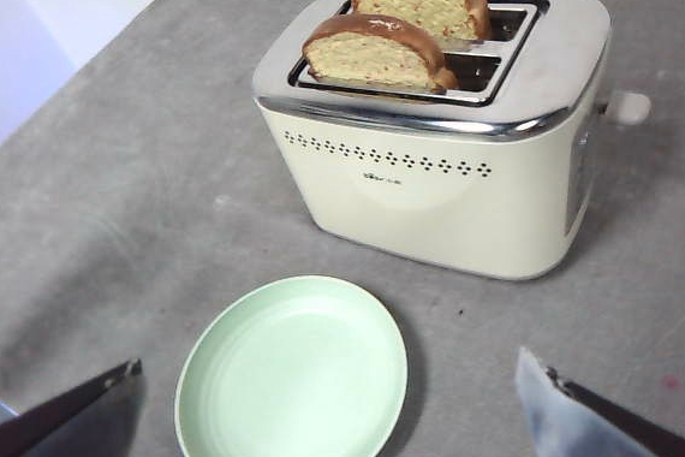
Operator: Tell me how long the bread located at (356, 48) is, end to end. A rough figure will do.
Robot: About 10 cm
